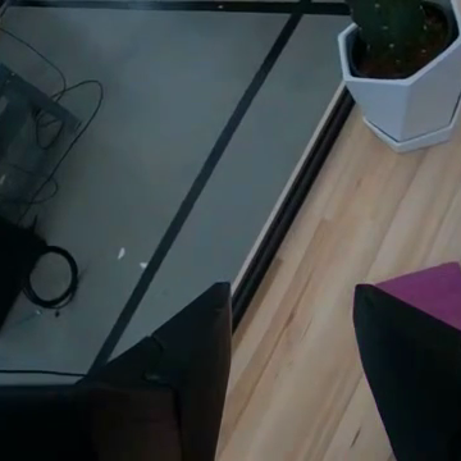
How far away along the pointing direction is the purple cloth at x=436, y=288 from the gripper fingertips? I need it in centimetres. Roughly is fine. Just the number.
=> 32
Relative to the hand, does the purple cloth fall on the left or right?
=> right
